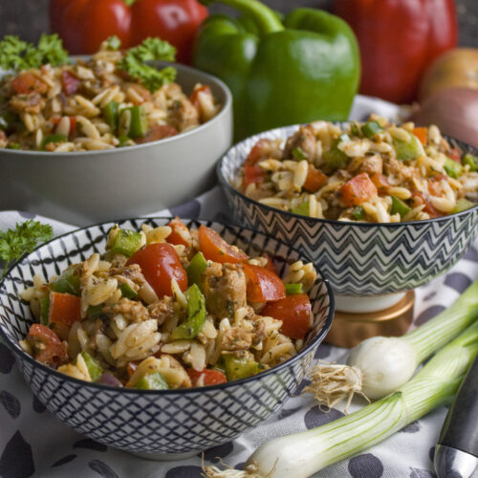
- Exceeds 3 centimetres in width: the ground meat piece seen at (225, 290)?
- No.
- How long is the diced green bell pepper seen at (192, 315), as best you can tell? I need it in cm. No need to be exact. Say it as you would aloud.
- Two centimetres.
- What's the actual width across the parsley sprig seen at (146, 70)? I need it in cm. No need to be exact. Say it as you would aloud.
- Three centimetres.
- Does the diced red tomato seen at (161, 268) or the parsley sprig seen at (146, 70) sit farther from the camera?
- The parsley sprig.
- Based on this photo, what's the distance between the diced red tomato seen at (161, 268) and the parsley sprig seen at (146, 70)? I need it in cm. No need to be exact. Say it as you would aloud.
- Eighteen centimetres.
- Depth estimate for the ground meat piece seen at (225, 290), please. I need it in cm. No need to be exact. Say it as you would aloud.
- Forty-one centimetres.
